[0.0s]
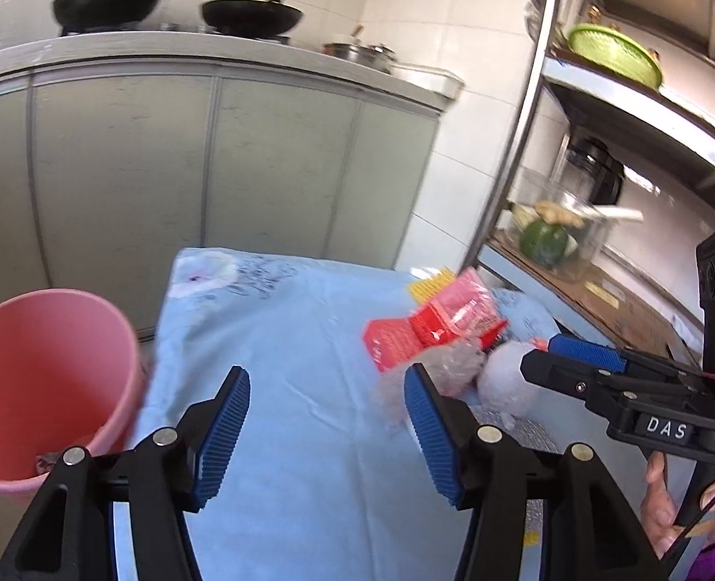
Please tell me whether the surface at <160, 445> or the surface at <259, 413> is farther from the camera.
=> The more distant is the surface at <259, 413>.
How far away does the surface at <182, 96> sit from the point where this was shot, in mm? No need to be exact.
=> Somewhere near 513 mm.
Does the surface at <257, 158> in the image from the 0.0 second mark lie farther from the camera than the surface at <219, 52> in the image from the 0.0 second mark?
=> yes
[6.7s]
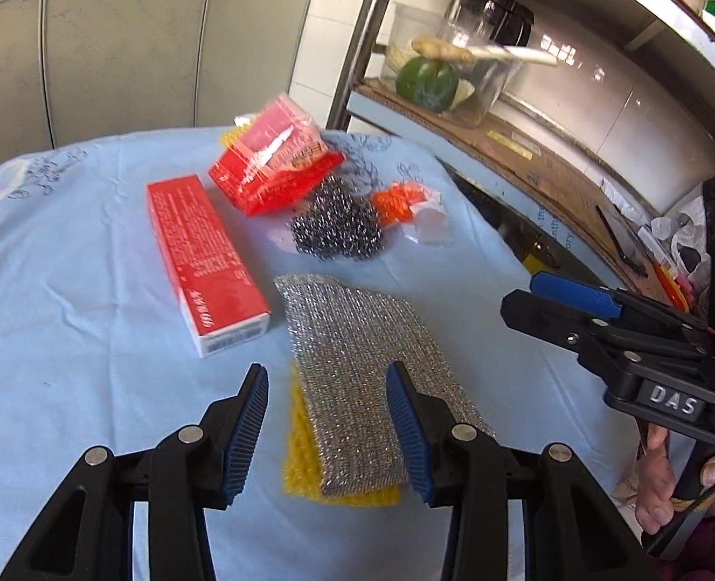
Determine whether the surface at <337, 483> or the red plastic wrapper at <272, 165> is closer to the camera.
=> The surface at <337, 483> is nearer the lens.
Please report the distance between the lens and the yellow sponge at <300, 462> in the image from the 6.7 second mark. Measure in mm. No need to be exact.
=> 137 mm, roughly.
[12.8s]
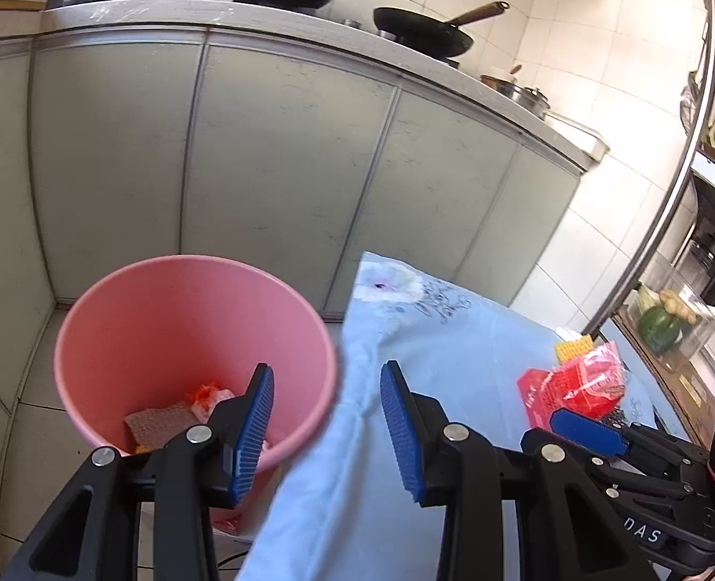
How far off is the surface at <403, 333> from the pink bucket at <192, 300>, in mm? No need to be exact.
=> I get 218 mm.
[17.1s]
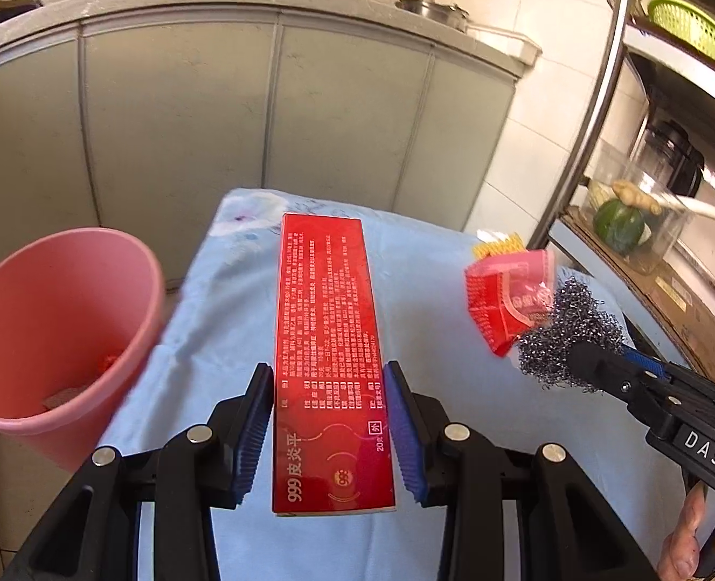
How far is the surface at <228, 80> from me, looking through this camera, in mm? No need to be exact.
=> Close to 524 mm.
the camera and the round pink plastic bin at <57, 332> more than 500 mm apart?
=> no
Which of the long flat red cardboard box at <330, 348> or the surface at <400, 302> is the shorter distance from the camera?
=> It's the long flat red cardboard box at <330, 348>.
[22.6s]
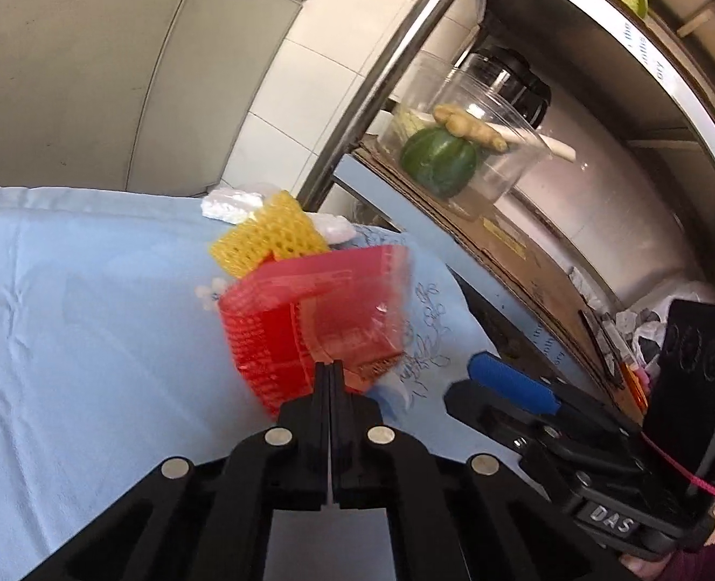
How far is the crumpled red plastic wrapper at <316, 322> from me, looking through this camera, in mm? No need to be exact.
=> About 133 mm.
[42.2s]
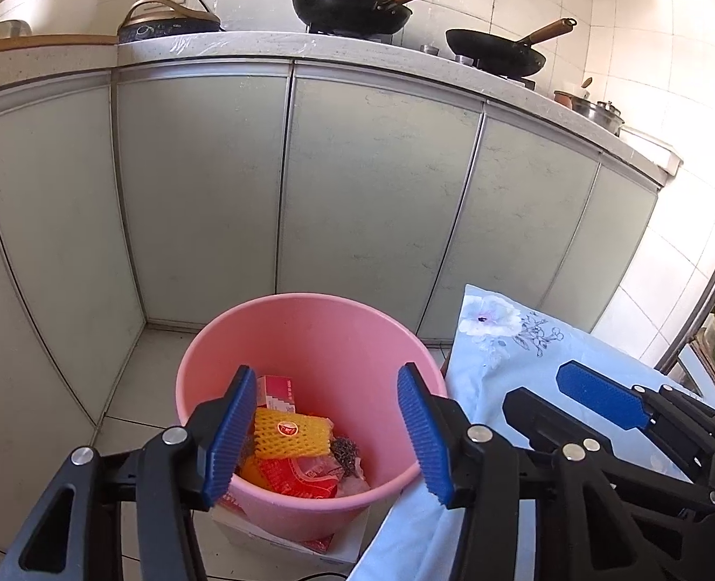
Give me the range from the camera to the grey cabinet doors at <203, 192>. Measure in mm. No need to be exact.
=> 629 mm or so.
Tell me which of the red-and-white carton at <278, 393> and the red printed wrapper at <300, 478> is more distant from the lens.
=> The red-and-white carton, by depth.
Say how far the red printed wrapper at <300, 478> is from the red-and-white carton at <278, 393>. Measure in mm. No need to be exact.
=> Just about 104 mm.
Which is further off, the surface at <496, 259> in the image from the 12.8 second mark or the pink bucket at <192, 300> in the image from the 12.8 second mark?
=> The surface at <496, 259> in the image from the 12.8 second mark is the more distant one.
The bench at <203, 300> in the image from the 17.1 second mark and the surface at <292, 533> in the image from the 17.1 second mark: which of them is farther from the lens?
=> That would be the bench at <203, 300> in the image from the 17.1 second mark.
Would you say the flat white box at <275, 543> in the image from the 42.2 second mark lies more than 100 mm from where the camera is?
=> yes
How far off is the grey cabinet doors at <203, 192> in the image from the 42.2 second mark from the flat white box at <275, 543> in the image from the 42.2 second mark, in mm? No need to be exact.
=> I get 657 mm.
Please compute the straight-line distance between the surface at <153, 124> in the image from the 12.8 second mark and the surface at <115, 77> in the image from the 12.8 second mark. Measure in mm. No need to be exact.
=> Straight line: 133 mm.
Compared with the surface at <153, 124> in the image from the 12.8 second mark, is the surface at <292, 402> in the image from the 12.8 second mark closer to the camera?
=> yes
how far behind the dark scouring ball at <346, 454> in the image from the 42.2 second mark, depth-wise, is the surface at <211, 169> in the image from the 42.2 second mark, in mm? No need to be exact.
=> About 253 mm further away.
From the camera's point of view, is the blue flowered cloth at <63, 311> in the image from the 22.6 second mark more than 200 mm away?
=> no
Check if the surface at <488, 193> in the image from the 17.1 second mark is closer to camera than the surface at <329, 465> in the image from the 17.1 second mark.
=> no
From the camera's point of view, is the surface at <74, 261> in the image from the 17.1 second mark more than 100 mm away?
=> yes
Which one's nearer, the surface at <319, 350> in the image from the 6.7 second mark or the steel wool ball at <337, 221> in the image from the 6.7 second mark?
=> The surface at <319, 350> in the image from the 6.7 second mark, it seems.
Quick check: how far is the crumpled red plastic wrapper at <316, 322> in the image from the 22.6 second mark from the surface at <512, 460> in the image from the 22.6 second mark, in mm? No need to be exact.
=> It comes to 197 mm.
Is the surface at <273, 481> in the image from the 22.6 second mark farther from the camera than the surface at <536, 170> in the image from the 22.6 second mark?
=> no
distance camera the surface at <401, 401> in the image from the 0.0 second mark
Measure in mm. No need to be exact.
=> 228 mm or so.
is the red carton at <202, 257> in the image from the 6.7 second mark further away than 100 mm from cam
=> yes
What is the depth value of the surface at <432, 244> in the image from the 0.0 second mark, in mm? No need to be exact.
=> Around 1196 mm.
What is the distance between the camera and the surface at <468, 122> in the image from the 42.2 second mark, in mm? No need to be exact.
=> Looks like 605 mm.
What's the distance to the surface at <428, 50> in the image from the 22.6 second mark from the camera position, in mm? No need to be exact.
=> About 622 mm from the camera.
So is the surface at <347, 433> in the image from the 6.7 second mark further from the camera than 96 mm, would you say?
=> yes
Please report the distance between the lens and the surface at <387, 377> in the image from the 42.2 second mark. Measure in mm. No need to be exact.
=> 345 mm or so.
